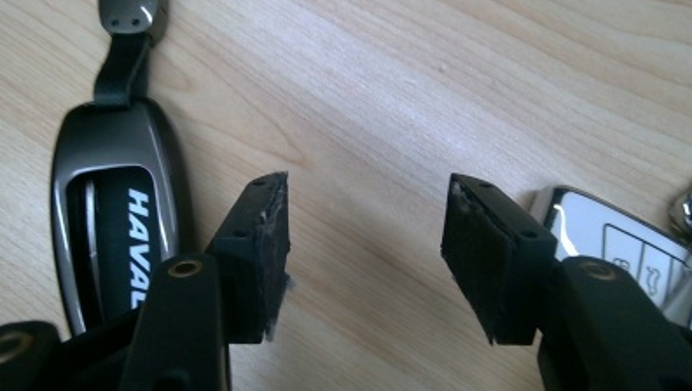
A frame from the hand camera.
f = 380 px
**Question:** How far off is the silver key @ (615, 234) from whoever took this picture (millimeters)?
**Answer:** 121

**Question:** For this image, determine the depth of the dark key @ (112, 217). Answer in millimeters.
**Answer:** 112

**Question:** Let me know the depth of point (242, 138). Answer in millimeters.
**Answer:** 130

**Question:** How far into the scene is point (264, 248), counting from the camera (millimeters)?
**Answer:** 75

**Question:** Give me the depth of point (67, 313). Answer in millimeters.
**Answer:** 108

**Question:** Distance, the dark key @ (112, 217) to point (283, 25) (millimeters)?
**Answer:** 86

